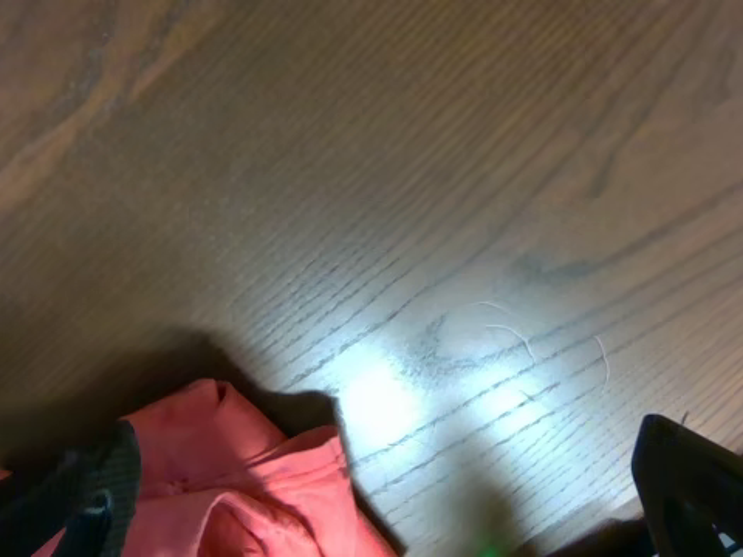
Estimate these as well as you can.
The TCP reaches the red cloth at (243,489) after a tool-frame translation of 7.4 centimeters to the left, 14.2 centimeters down and 12.2 centimeters forward.
